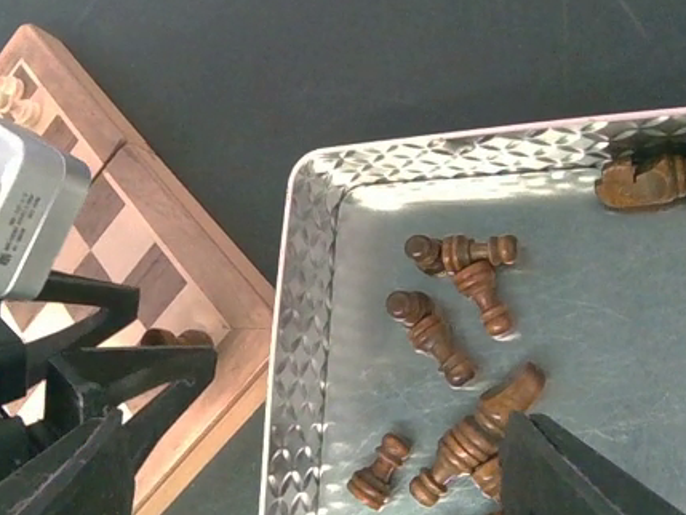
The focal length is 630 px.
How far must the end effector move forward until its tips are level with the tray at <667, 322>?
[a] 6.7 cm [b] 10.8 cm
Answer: b
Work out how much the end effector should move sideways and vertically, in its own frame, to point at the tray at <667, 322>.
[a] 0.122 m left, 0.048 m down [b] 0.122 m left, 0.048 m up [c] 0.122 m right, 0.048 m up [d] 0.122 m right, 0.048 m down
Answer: d
